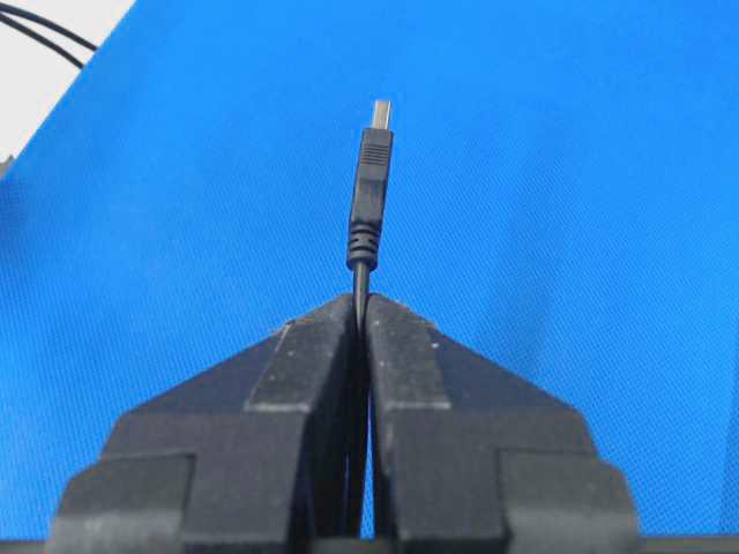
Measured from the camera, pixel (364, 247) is 6.3 inches away.
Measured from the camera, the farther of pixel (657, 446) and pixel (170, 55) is pixel (170, 55).
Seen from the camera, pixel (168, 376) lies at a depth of 8.5 inches.
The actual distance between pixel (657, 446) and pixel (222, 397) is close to 6.4 inches.
